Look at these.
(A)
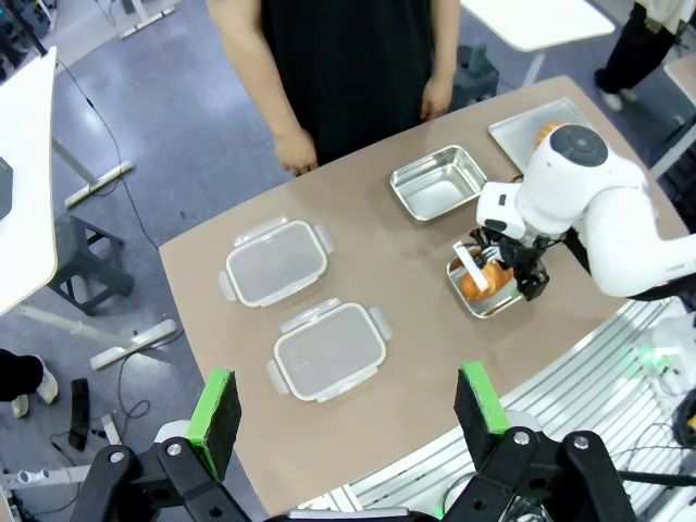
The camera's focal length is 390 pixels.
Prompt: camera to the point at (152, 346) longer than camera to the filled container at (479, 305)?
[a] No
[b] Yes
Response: b

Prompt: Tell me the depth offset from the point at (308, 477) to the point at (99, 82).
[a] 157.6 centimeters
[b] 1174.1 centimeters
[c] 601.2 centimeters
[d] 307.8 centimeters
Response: a

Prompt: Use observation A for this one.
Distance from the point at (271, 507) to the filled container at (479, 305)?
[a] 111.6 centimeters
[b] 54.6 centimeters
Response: b

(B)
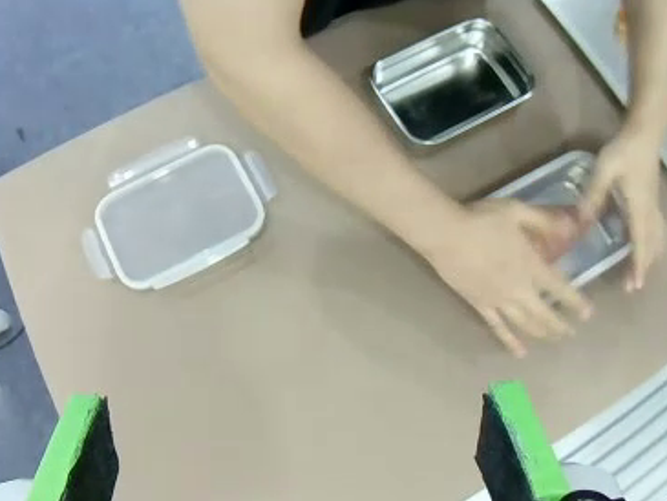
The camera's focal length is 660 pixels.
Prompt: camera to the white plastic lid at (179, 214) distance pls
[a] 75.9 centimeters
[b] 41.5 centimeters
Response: a

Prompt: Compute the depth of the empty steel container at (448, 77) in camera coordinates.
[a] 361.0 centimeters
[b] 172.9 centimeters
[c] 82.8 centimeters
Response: c

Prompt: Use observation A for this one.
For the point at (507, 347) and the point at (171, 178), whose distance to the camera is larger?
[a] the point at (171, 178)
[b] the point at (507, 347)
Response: a

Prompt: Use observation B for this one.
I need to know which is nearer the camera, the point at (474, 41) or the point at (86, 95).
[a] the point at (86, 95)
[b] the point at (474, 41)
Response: b

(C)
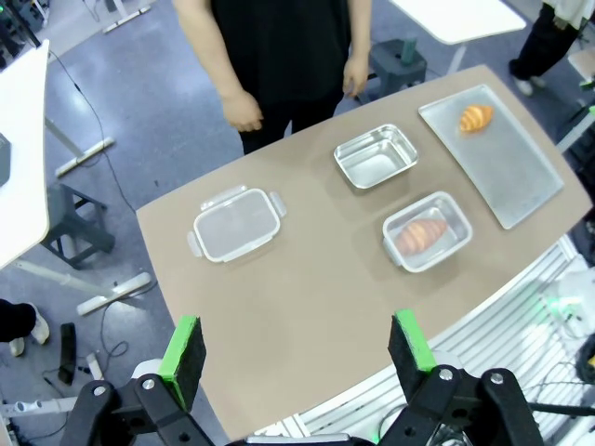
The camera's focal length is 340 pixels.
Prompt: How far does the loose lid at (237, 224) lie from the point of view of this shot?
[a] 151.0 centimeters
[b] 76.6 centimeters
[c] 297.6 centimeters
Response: b

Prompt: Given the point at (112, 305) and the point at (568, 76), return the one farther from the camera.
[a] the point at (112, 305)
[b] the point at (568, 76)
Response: b

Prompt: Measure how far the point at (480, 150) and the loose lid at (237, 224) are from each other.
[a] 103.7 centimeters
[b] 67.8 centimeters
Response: b

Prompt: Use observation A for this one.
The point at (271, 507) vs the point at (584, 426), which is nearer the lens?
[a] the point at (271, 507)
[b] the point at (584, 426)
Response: a

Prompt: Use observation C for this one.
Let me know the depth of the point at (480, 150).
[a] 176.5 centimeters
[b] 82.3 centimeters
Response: b

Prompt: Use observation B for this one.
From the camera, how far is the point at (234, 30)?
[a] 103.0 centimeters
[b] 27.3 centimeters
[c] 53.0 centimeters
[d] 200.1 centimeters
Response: c

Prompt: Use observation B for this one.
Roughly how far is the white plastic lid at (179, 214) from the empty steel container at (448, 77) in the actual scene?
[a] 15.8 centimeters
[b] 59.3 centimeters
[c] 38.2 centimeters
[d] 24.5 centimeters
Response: c

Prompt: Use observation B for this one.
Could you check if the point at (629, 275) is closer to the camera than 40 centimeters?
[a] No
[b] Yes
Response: a

